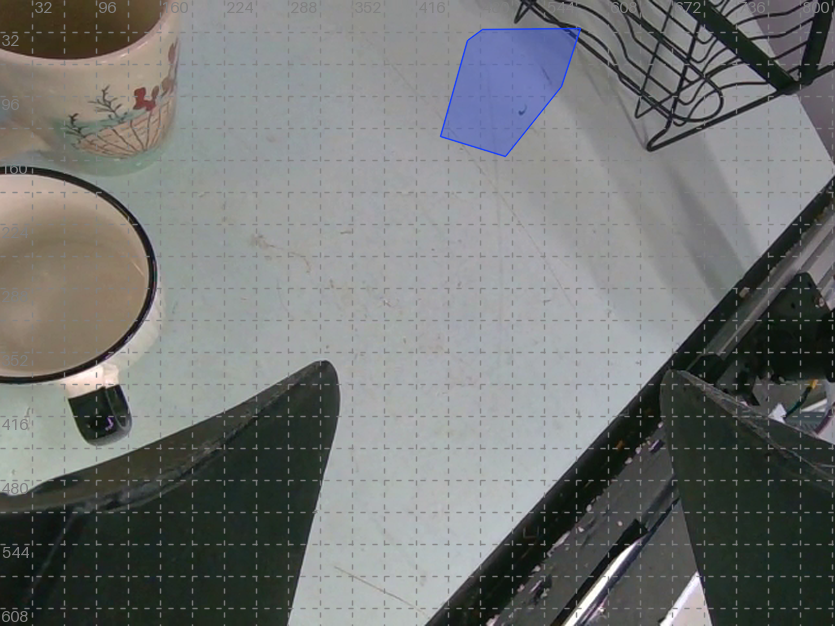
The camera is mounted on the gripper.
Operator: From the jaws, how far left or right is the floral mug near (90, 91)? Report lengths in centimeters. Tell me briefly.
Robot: Looks like 16.5 cm to the left.
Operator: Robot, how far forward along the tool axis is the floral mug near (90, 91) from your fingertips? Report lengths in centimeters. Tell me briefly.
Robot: Around 13.2 cm to go.
